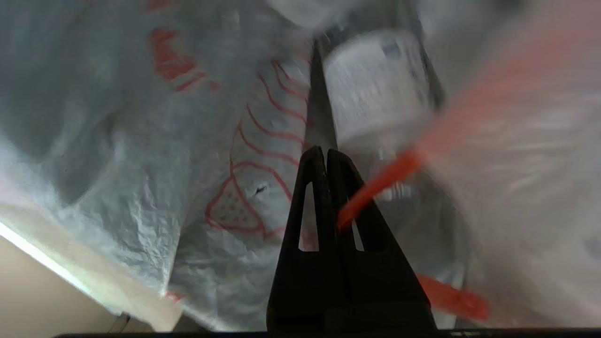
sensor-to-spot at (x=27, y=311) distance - 76.9 cm
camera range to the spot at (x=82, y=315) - 87.4 cm
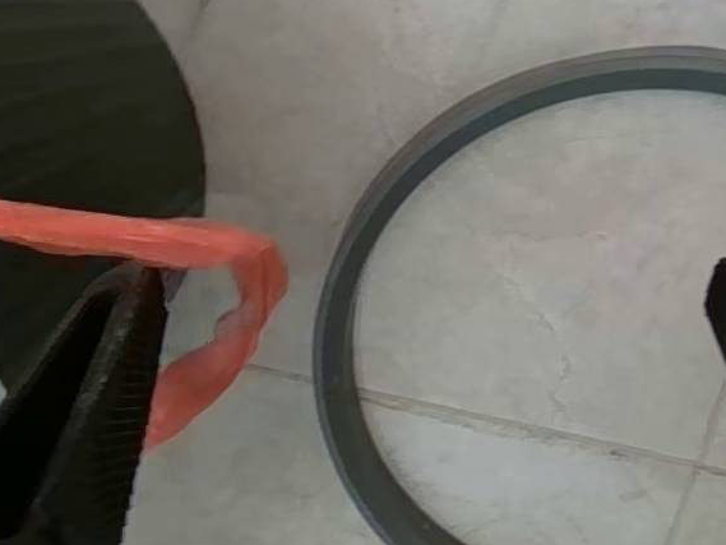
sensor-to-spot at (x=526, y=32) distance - 30.3 cm
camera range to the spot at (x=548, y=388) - 35.5 cm
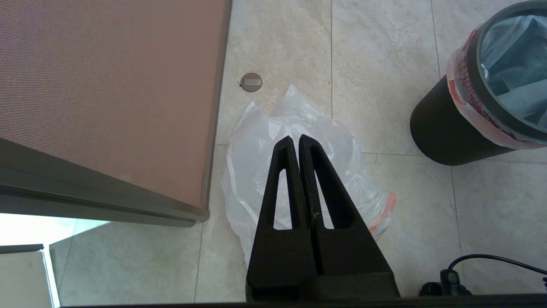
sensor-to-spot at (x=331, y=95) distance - 79.2 cm
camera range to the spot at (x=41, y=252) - 61.4 cm
